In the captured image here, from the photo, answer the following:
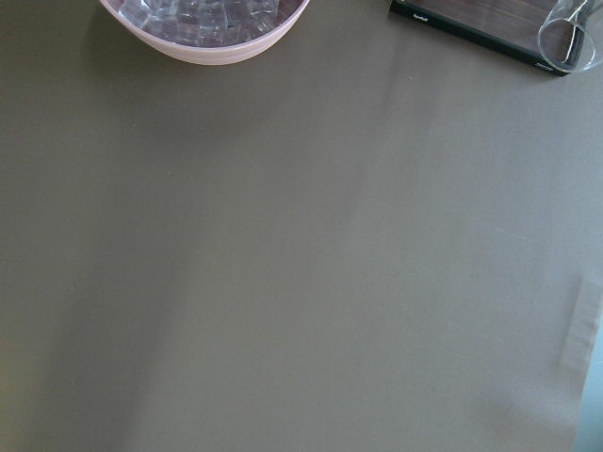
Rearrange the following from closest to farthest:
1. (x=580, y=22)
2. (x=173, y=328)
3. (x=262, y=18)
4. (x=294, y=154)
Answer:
(x=262, y=18), (x=173, y=328), (x=294, y=154), (x=580, y=22)

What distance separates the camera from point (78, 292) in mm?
402

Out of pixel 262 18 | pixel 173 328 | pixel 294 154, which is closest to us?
pixel 262 18

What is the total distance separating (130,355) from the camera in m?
0.40

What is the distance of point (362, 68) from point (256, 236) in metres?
0.21

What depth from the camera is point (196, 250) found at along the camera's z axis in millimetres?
418

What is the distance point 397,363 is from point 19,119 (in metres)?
0.43

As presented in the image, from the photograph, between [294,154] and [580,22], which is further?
[580,22]

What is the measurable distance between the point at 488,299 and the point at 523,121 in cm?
19.6

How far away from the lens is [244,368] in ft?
1.36

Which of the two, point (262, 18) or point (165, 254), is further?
point (165, 254)

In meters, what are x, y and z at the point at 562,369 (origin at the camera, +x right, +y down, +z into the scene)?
(0.271, 0.151, 0.452)

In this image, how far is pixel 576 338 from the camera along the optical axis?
0.46 meters

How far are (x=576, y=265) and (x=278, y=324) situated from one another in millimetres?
322

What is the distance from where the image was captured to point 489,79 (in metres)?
0.47

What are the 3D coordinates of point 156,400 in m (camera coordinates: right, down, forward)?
(-0.134, 0.163, 0.401)

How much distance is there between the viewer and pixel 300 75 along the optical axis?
445 mm

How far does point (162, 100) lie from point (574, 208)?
0.45 meters

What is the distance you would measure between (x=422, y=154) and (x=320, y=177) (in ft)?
0.36

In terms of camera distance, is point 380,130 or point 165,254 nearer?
point 165,254

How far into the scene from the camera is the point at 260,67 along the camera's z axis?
0.44 m

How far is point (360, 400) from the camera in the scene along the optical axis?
1.391ft

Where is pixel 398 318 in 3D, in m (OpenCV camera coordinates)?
(0.095, 0.094, 0.436)
